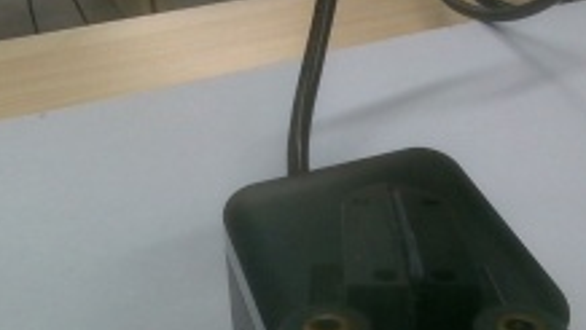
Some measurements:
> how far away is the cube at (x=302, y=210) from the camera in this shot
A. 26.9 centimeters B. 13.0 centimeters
B.
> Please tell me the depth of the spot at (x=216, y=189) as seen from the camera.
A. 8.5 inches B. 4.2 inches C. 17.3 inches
A.
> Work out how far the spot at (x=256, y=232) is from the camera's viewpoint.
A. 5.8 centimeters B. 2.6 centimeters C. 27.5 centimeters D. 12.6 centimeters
D.
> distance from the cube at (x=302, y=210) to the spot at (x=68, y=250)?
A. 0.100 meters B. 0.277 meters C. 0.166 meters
A.
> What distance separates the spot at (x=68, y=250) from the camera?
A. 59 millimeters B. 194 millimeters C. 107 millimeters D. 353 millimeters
B.
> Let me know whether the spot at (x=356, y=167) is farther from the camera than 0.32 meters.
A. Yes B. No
B.
